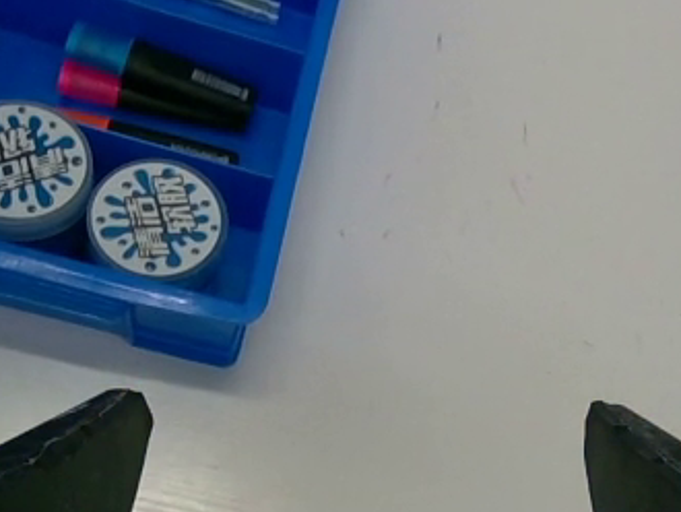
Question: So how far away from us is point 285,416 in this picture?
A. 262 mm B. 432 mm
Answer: B.

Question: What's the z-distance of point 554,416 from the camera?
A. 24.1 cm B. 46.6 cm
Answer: B.

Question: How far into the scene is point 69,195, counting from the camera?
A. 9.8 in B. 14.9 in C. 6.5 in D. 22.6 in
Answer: B.

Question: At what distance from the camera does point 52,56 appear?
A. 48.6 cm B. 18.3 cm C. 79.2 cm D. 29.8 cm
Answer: A.

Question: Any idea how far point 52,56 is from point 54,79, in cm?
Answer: 1.6 cm.

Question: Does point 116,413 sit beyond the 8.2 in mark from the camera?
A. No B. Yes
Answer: A.

